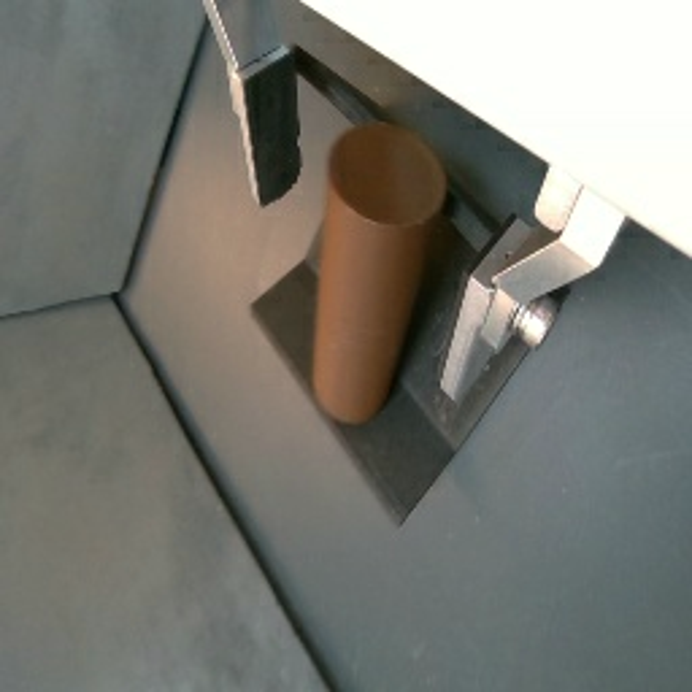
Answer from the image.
Prompt: From the camera, how far is the spot at pixel column 282, row 496?
Response: 28.7 centimetres

Prompt: From the camera, how far is the spot at pixel column 301, row 120?
Response: 25.5 centimetres

Prompt: From the camera, how far is the spot at pixel column 106, row 587?
Response: 28.7 centimetres

Prompt: From the camera, how far is the spot at pixel column 341, row 520?
Response: 26.2 centimetres

Prompt: From the camera, how far is the spot at pixel column 490, row 633?
Response: 21.7 centimetres

Prompt: From the camera, how far is the spot at pixel column 193, row 266?
Response: 31.8 centimetres

